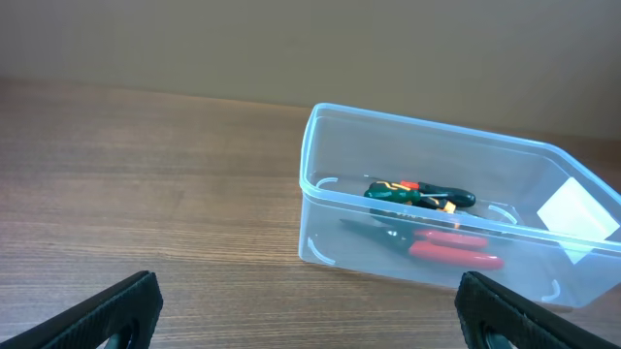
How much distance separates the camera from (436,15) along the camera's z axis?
0.541 metres

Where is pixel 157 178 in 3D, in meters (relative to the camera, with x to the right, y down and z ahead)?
(-0.184, 0.004, 0.375)

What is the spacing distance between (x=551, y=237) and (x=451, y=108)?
46.0 centimetres

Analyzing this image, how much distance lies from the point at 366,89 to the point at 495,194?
303 mm

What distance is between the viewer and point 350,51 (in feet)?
1.860

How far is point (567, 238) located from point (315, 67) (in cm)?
45.9

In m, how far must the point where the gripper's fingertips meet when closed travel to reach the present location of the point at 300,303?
0.189

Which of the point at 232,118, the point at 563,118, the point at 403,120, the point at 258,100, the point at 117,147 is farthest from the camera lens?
the point at 563,118

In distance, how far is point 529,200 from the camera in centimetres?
41.1

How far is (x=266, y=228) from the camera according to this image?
335 mm

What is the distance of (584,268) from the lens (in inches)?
10.76

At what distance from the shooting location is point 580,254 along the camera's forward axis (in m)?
0.259

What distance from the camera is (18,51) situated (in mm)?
525

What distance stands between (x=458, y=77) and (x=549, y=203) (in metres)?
0.323

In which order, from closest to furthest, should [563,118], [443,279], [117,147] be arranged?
[443,279] → [117,147] → [563,118]

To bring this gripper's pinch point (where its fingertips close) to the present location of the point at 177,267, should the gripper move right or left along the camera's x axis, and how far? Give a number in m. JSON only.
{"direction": "left", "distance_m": 0.120}

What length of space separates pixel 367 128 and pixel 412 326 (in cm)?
22.3

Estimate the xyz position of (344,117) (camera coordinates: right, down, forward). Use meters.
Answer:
(0.039, -0.070, 0.379)

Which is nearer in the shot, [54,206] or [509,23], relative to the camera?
[54,206]

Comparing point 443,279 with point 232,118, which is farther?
point 232,118

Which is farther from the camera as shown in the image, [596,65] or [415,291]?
[596,65]

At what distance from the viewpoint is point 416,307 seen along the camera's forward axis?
283 mm

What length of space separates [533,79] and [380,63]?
1.054ft

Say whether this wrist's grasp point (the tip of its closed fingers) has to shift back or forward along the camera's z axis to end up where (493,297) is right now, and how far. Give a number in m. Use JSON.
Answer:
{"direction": "back", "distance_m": 0.018}

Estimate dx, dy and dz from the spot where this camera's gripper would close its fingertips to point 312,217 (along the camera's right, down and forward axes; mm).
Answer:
(2, 1, 165)

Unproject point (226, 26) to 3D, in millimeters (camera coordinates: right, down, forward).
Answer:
(-144, -251, 526)

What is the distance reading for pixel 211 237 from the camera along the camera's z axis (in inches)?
12.35
